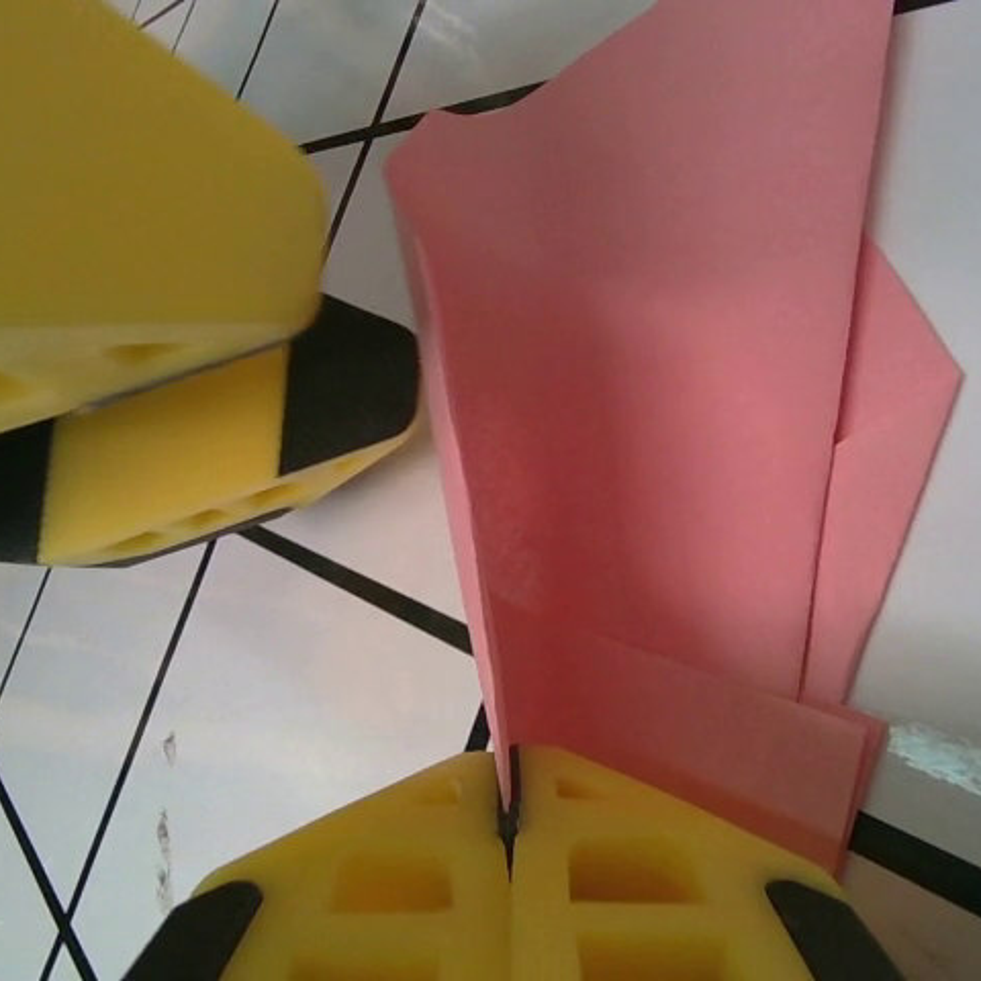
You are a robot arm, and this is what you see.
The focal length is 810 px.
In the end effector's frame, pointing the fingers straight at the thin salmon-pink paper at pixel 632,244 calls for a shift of 1.8 cm to the right and 5.3 cm up.
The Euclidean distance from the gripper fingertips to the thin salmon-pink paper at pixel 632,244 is 7.9 cm.
